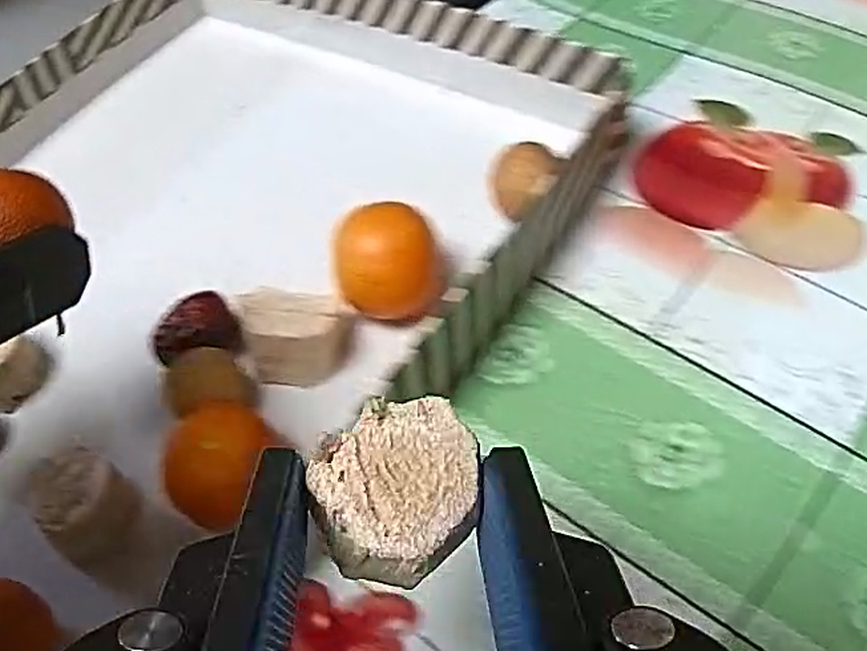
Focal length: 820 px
When rendering a z-buffer whose values increase with distance from the camera, which has the larger value, the orange @ (387, 266) or the rough beige chunk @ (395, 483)?
Answer:
the orange
Cropping slivers off the image's lower edge, which object is lost sooner, the rough beige chunk or the orange @ (387, 266)?
Answer:
the rough beige chunk
Would the orange @ (387, 266) need a longer hook than the rough beige chunk to pull it in to the camera?
Answer:
yes
